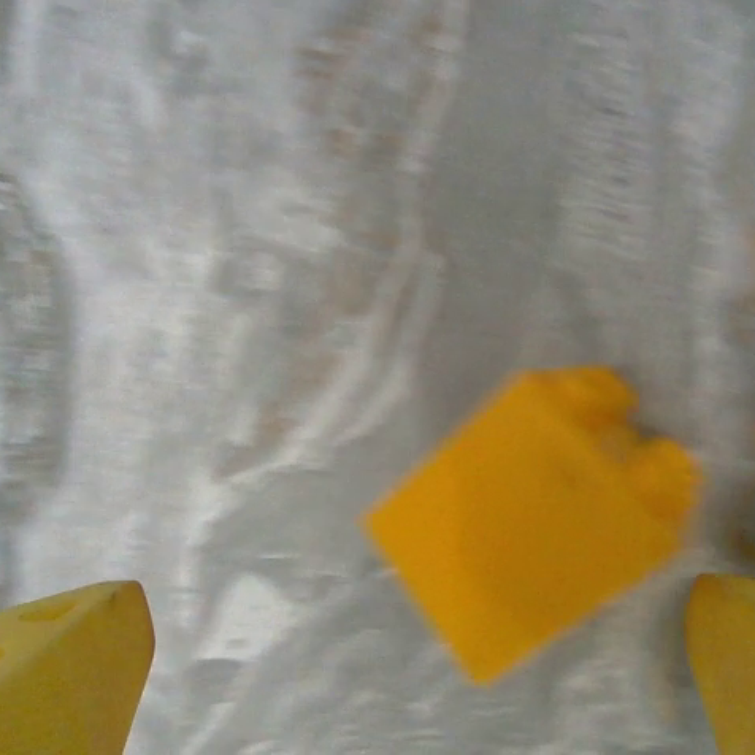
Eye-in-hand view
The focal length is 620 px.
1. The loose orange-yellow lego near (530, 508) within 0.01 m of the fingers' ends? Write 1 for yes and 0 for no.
0
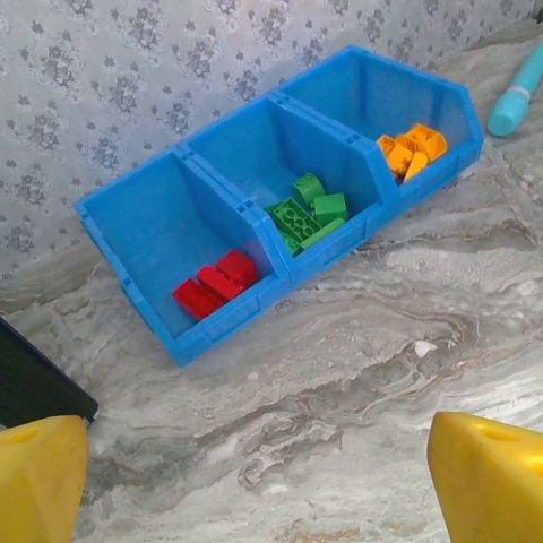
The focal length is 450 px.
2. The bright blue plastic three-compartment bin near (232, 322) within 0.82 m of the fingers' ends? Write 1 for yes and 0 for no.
1
